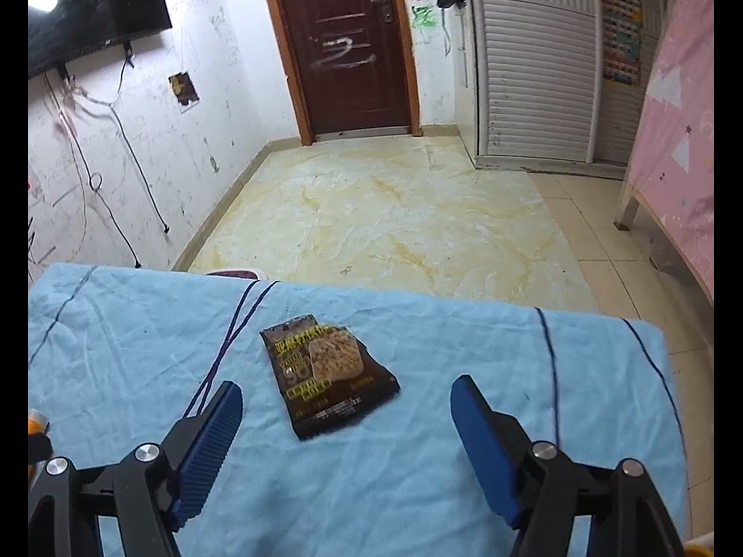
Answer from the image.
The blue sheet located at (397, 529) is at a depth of 98 mm.
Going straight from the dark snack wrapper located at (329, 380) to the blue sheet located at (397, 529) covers 67 mm.
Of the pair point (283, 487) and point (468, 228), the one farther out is point (468, 228).
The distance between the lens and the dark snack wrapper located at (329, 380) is 135 mm.
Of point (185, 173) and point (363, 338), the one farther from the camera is point (185, 173).
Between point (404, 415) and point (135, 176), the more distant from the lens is point (135, 176).
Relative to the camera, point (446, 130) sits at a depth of 2308 mm.
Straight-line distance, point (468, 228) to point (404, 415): 1423 mm.
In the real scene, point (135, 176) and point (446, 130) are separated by 2053 mm, point to point.
